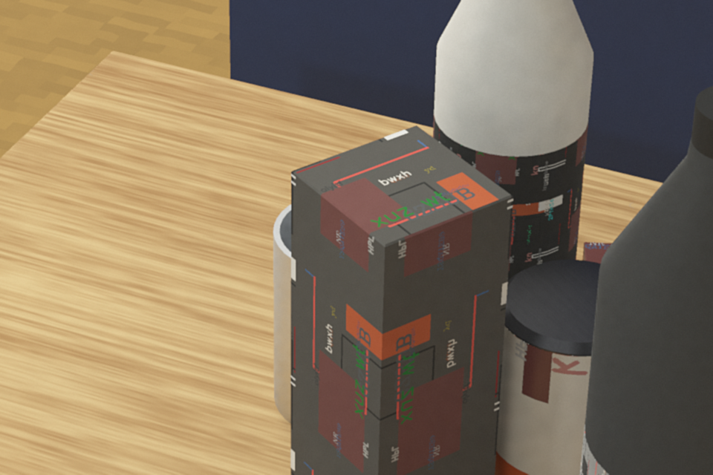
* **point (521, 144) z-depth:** 110.9 cm
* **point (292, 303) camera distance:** 107.0 cm
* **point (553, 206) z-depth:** 113.7 cm
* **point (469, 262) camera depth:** 102.0 cm
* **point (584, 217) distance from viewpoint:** 133.9 cm
